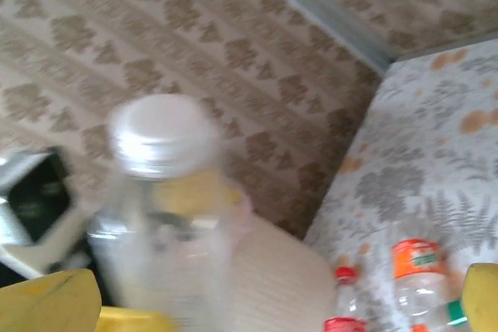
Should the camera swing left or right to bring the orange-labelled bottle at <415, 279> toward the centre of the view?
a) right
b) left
a
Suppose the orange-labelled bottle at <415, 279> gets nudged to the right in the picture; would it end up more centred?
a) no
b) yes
a
